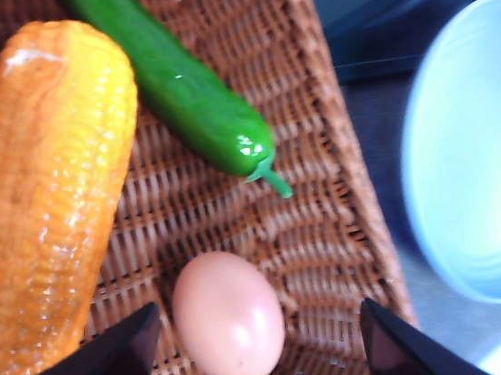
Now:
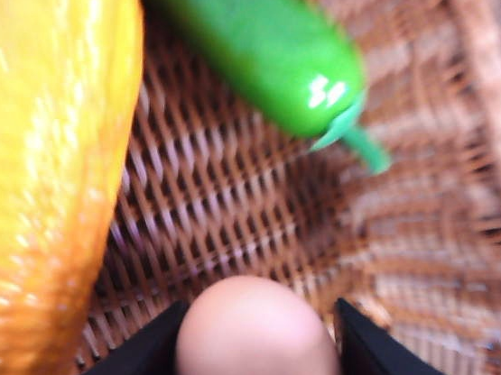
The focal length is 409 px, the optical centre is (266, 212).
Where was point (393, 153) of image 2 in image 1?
[292, 188]
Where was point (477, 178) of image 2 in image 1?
[341, 201]
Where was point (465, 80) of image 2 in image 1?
[330, 144]
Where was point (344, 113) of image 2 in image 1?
[263, 160]
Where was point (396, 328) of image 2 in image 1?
[301, 313]
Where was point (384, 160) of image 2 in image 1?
[288, 191]
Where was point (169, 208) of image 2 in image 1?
[137, 228]
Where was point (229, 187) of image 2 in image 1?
[181, 213]
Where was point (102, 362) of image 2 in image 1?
on the gripper
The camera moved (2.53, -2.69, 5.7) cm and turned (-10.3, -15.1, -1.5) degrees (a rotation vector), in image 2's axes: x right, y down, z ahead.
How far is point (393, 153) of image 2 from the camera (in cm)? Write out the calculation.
In image 1: (292, 188)
Lens distortion: small
With the camera's turn undone = (292, 188) rotated by (10.3, 15.1, 1.5) degrees = (409, 111)
Parallax in y = 111 - 153 = -42 px
Pixels from centre = 111 - 212 = -101 px
Depth = (focal length × move down - pixels from centre × move ahead) / parallax = (409 × (-2.69) - (-101) × 5.7) / (-42) = (-1100.21 - (-575.7)) / (-42) = -524.51 / (-42) = 12.5 cm
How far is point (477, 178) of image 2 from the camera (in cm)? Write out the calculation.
In image 1: (341, 201)
Lens distortion: small
With the camera's turn undone = (341, 201) rotated by (10.3, 15.1, 1.5) degrees = (466, 125)
Parallax in y = 125 - 178 = -53 px
Pixels from centre = 125 - 212 = -87 px
Depth = (focal length × move down - pixels from centre × move ahead) / parallax = (409 × (-2.69) - (-87) × 5.7) / (-53) = (-1100.21 - (-495.9)) / (-53) = -604.31 / (-53) = 11.4 cm
